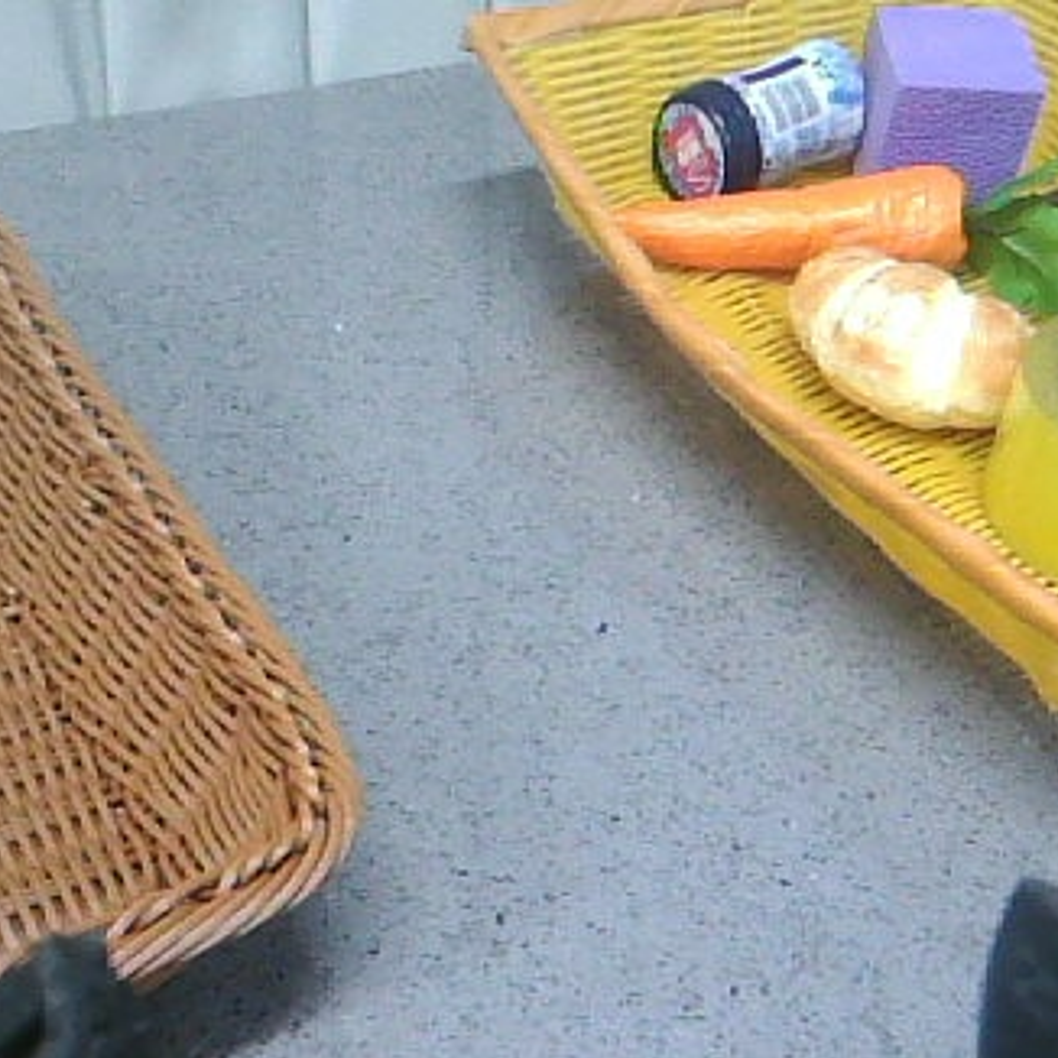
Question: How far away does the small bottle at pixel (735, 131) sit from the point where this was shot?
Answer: 0.63 meters

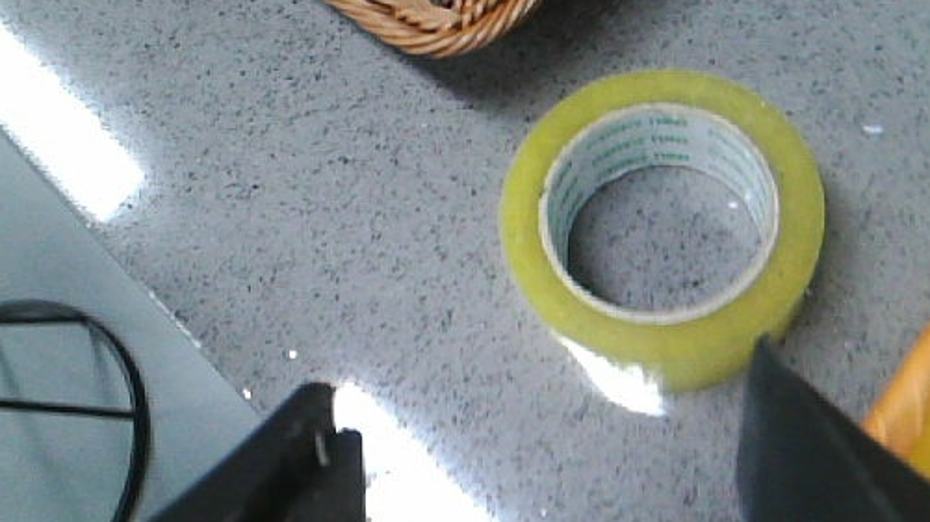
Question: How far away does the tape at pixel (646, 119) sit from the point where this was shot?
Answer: 0.34 meters

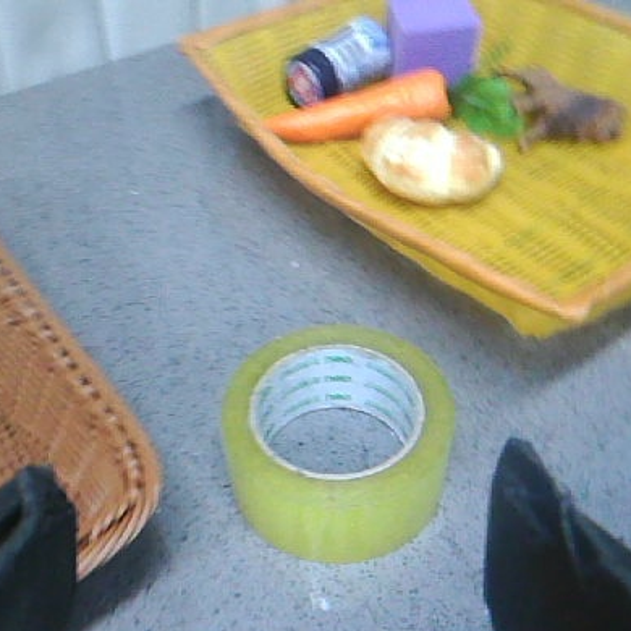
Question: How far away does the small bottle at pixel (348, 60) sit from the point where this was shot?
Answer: 0.60 meters

